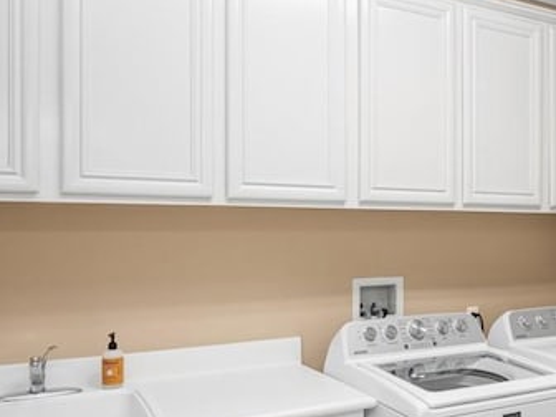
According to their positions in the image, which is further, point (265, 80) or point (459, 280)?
point (459, 280)

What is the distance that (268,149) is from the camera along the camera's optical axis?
209 cm

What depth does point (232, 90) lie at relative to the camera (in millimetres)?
2047

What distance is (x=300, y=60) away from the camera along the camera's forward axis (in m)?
2.14

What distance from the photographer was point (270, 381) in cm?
215

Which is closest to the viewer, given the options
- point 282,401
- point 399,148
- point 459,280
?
point 282,401

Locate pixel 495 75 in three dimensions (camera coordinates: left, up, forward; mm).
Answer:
(-909, 558, 2431)

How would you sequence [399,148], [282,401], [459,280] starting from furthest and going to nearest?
[459,280], [399,148], [282,401]

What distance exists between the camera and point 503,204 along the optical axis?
2439 mm

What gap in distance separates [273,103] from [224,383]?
99 cm

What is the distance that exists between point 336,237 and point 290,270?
0.25 m

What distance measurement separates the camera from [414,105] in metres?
2.30

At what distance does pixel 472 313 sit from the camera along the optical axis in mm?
2706

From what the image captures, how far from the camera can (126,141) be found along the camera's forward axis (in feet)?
6.36

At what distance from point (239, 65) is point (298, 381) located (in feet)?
3.65

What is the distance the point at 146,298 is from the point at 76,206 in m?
0.40

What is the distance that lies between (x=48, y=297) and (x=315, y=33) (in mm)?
1282

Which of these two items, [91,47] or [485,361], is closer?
[91,47]

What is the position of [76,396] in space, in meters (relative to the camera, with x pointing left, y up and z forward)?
(0.64, -0.61, 2.05)

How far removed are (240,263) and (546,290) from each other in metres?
1.66

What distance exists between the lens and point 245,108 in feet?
6.78

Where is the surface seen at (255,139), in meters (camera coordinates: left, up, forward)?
(0.07, 0.23, 2.08)
